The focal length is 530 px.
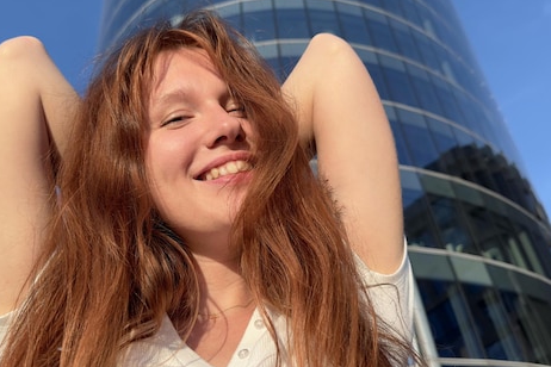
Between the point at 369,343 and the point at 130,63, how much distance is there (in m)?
1.07

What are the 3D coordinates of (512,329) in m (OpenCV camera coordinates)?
(4.76, 2.95, 10.84)

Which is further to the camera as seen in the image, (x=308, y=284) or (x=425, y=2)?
(x=425, y=2)

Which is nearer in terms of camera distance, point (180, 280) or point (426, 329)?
point (180, 280)

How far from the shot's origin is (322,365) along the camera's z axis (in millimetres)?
1233

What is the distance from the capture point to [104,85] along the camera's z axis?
161cm

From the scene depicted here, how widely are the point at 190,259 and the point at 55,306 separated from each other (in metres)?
0.43

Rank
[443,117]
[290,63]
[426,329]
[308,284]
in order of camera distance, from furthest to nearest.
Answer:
[443,117] > [426,329] > [290,63] > [308,284]

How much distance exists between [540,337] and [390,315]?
446 inches

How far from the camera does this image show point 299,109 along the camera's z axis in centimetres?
170

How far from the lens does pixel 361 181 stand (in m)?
1.55

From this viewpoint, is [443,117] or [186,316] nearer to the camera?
[186,316]

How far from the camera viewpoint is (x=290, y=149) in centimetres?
151

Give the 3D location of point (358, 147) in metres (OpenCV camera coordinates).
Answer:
(0.24, -0.11, 1.57)

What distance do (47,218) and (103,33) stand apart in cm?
2274

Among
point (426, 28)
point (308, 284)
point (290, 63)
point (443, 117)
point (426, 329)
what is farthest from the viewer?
point (426, 28)

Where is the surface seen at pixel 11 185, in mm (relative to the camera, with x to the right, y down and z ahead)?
(-668, 4, 1302)

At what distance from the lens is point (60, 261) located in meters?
1.33

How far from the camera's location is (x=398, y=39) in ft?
53.9

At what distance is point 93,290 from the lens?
129 cm

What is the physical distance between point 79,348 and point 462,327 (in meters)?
10.2

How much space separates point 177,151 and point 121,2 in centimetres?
2164

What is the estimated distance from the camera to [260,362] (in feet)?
4.13
